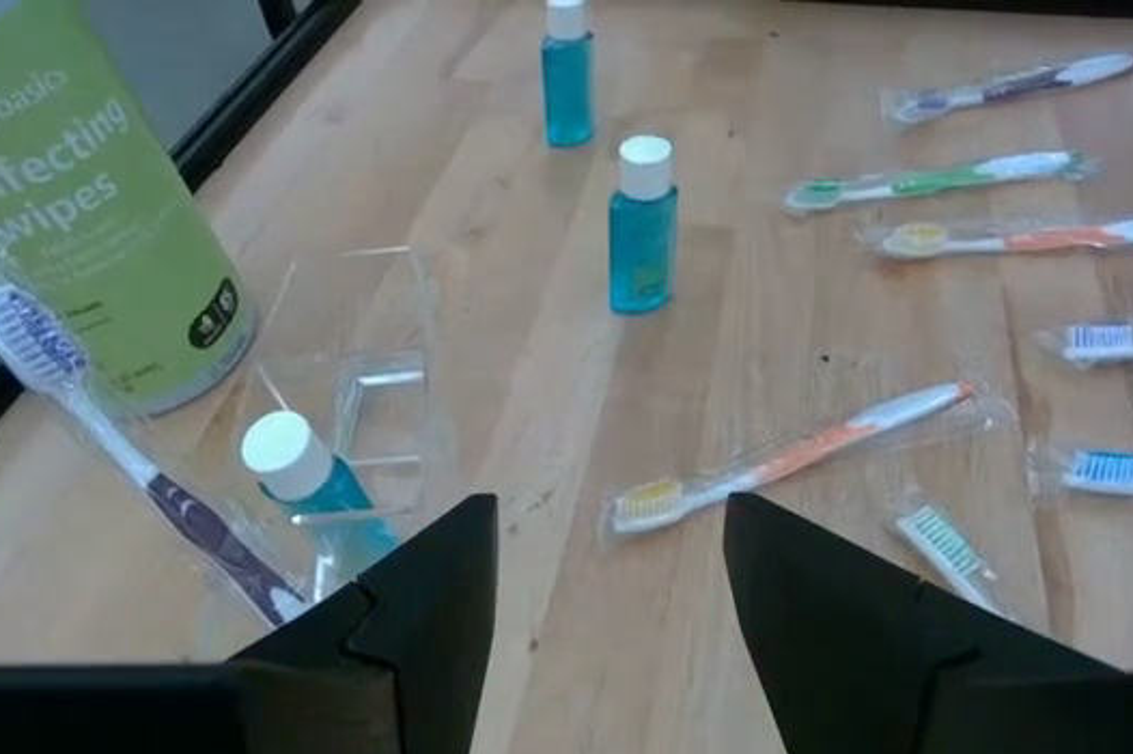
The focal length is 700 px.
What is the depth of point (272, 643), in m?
0.062
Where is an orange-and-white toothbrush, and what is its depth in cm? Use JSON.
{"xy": [914, 240], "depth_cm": 38.0}
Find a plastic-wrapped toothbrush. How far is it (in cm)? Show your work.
Pixel: (819, 194)
Opposite edges: (784, 200), (1091, 159)
Apparent size = √((1091 - 784)² + (200 - 159)²) = 310 px
True size ≈ 18.9 cm
Distance = focal length · true size / apparent size = 700 · 18.9 / 310 = 42.7 cm
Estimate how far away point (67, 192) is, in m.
0.258
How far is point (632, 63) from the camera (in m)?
0.513
